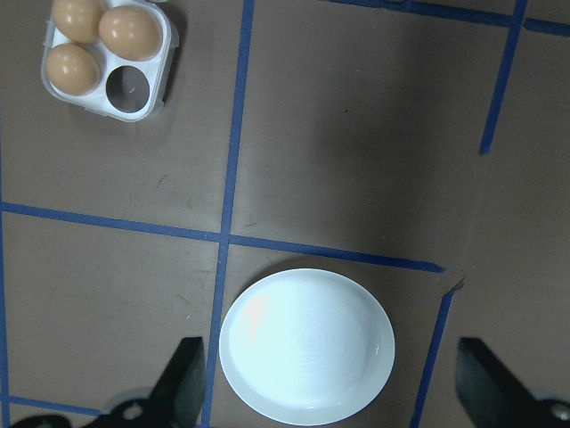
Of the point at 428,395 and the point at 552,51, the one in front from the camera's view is the point at 552,51.
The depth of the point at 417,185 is 40.5 centimeters.
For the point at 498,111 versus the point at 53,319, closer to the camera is the point at 498,111.
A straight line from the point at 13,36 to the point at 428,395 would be 56.3 centimeters long.
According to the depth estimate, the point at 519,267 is 42.0 centimeters from the camera.
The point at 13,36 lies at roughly 38.8 centimeters from the camera.
